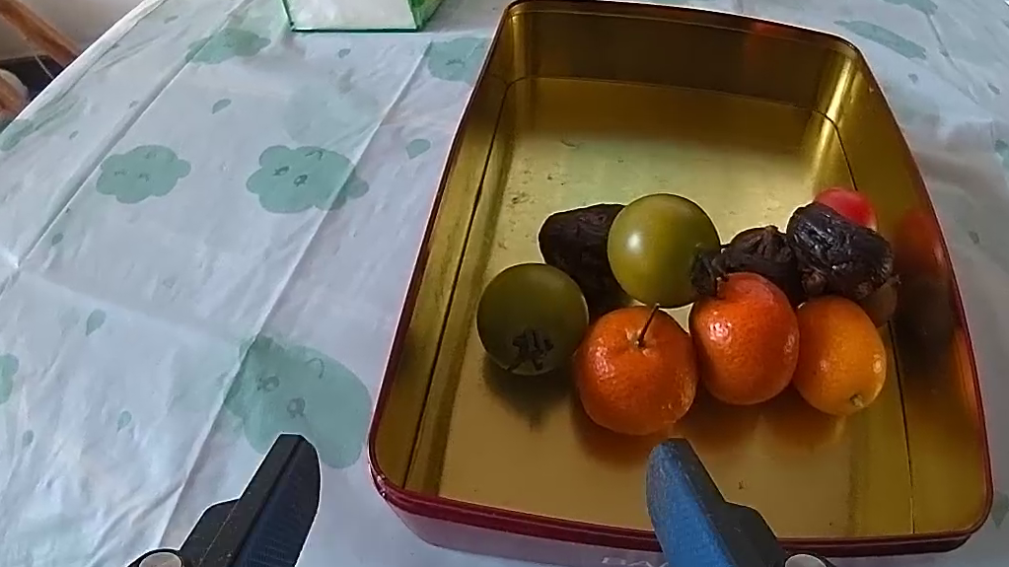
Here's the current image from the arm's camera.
### Scanning the photo from left to right, which object comes up first: the smooth oval orange citrus fruit @ 841,373 or the green tomato @ 655,239?
The green tomato.

### Say someone nudges the smooth oval orange citrus fruit @ 841,373 straight toward the middle of the picture. Would it slide right or left?
Left.

